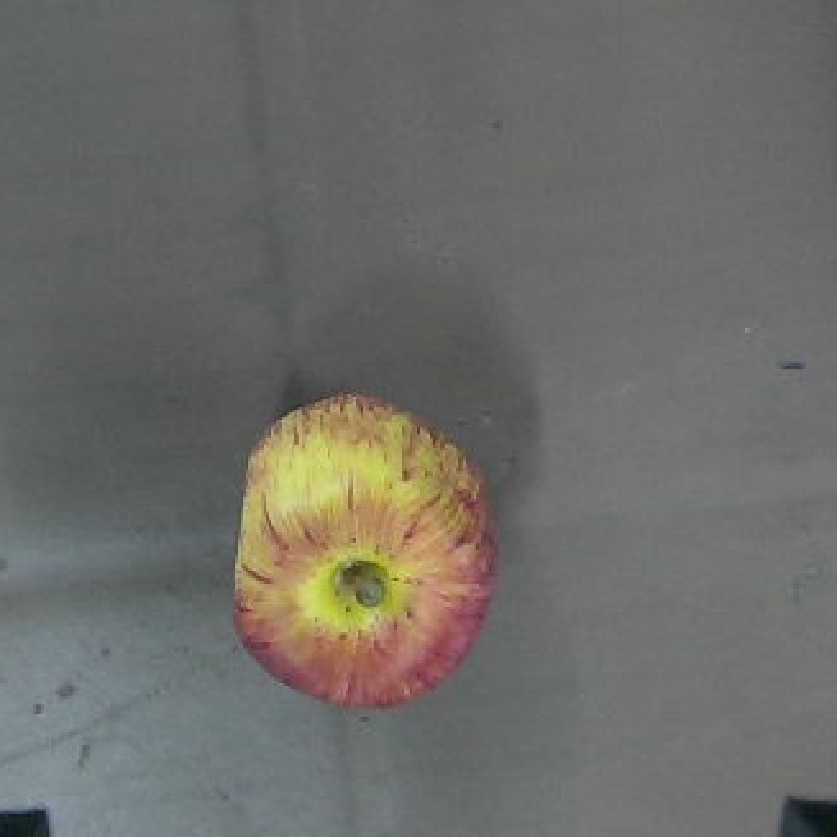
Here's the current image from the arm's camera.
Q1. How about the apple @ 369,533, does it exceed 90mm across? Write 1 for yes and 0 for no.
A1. 0

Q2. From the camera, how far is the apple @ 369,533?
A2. 0.266m

